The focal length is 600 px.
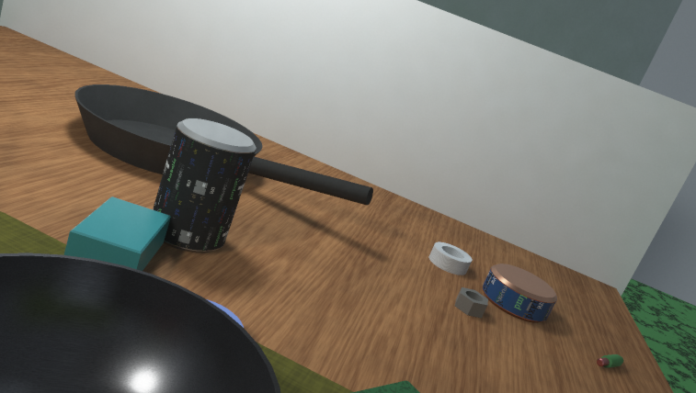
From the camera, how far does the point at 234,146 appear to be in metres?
0.53

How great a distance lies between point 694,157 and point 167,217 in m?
0.78

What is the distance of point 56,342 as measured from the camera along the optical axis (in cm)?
34.3

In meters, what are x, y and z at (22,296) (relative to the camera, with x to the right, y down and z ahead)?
(-0.181, 0.055, 0.336)

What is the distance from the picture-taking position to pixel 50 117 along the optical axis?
29.87 inches

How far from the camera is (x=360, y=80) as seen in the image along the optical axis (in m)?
0.98

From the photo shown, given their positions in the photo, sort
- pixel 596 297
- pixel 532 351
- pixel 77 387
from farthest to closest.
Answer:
pixel 596 297
pixel 532 351
pixel 77 387

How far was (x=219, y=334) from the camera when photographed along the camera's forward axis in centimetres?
34.7

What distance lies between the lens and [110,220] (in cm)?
49.3

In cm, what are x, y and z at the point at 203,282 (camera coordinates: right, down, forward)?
(-12.4, 7.4, 51.7)

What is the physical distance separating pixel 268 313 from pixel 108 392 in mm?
179

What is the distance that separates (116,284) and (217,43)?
2.452 feet

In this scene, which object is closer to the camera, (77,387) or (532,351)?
(77,387)

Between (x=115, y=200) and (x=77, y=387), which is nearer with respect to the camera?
(x=77, y=387)

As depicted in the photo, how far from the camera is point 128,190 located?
63.7 cm

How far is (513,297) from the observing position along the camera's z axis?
0.69m

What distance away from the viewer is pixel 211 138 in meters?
0.53

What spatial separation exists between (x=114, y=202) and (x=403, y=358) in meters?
0.29

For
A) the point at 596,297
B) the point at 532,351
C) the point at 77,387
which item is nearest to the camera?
the point at 77,387

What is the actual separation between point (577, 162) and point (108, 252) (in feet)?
2.38

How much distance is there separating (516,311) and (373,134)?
0.42m

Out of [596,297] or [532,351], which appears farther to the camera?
[596,297]

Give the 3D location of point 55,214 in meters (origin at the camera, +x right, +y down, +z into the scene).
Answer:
(-0.259, 0.016, 0.535)
